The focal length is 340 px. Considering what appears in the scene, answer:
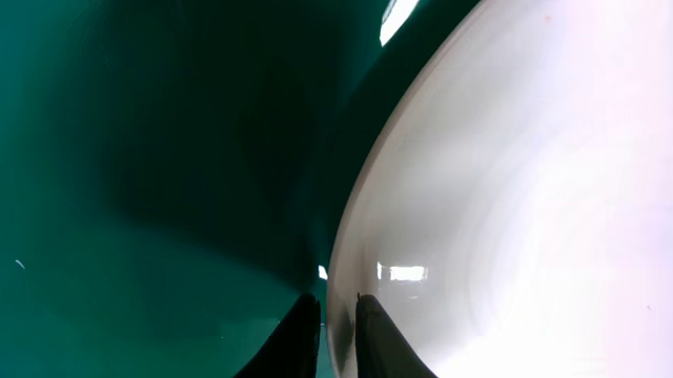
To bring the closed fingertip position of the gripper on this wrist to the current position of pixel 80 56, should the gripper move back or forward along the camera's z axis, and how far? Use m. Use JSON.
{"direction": "back", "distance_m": 0.023}

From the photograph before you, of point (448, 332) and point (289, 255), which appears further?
point (448, 332)

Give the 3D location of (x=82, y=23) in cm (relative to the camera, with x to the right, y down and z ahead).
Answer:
(-5.3, -3.4, 7.0)

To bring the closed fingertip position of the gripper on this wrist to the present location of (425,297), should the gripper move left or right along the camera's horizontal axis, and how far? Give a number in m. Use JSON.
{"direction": "right", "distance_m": 0.029}

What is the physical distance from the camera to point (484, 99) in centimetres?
8.9

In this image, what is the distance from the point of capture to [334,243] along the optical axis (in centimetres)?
10.0

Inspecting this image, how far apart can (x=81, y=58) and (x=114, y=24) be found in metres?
0.011

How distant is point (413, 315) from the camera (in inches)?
4.39

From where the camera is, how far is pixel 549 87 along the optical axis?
0.090m

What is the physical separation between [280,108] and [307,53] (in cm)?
1.4

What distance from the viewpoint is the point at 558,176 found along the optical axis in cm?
10.1

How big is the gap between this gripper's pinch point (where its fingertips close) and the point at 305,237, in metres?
0.022

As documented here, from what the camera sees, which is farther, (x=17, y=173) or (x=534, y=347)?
(x=534, y=347)

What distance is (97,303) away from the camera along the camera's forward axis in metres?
0.098

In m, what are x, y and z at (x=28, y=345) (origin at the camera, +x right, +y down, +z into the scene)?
(-0.093, 0.047, 0.102)

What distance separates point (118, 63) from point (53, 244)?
0.053m

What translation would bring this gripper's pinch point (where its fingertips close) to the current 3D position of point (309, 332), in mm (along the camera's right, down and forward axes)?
(-5, -3, -23)

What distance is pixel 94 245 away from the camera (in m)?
0.091

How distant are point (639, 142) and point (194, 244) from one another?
132 mm

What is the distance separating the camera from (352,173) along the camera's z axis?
9.3cm

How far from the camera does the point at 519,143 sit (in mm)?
95

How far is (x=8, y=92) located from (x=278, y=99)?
0.191 feet

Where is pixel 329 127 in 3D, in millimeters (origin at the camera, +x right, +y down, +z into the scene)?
(-2, -16, 88)

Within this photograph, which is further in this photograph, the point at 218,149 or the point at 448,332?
the point at 448,332
